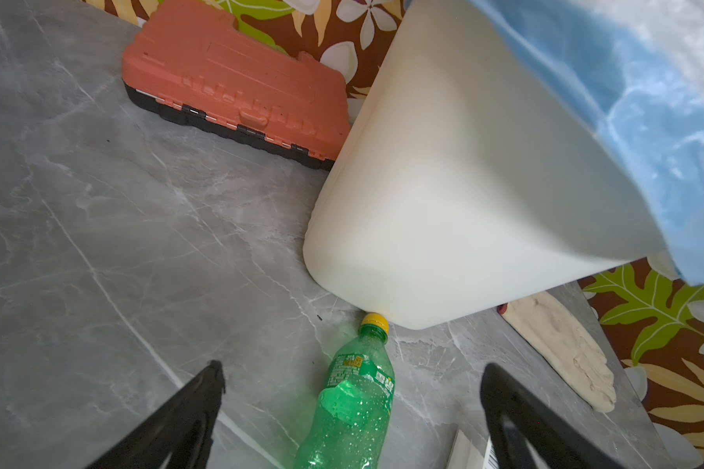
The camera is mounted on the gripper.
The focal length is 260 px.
If the end effector travels 2.8 centimetres straight along where it's pointed, does it stop short of the green bottle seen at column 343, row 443?
Answer: Yes
Give the lateral move that would center the gripper on the green bottle. Use a full sentence.
Answer: The horizontal offset in the image from the tool tip to the green bottle is 0.4 centimetres left.
On the wrist camera, does the arm need to shift up or down to be pointed dead at the green bottle? Use a full sentence.
Answer: For the jaws to point directly at the green bottle, the camera frame direction is down.
